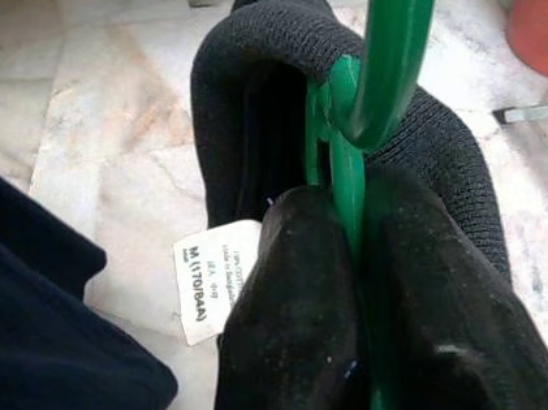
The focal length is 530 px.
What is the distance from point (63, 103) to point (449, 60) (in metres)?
0.683

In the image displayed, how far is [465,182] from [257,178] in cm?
6.0

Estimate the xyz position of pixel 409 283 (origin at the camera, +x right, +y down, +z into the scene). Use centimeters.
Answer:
(1.6, 0.9, 6.0)

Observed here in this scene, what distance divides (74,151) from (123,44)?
9.07 inches

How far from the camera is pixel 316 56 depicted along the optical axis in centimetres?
10.0

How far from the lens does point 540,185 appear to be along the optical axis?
82.7cm

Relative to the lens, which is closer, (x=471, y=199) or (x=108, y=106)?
(x=471, y=199)

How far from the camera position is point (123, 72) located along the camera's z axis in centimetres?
94.5

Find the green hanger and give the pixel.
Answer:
[395, 37]

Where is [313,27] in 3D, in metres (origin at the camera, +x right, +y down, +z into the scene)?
(0.008, -0.035, 0.104)

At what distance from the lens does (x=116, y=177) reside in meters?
0.853

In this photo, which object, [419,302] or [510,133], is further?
[510,133]

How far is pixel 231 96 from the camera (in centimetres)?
13.3

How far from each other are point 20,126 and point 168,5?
0.351 metres

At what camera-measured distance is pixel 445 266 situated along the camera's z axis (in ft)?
0.197

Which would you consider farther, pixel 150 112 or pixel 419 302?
pixel 150 112

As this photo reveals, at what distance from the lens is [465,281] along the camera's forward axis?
0.192ft

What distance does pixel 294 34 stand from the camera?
0.347 feet
